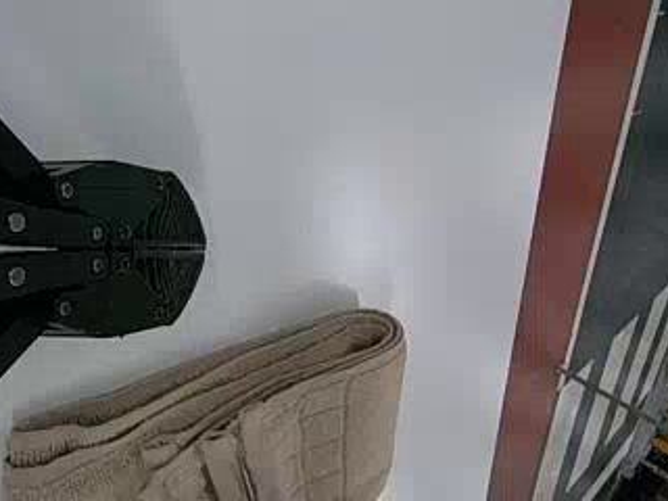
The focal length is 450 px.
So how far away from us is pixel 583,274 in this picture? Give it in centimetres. I'd estimate 295.1 cm.
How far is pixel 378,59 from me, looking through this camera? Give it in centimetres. That's 26.8 cm.
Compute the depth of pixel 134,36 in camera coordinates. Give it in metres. Estimated at 0.190 m.
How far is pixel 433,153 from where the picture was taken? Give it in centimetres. About 32.7 cm.
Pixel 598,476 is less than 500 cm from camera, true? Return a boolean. false
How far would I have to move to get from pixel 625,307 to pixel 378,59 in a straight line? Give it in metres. That's roughly 4.529 m.
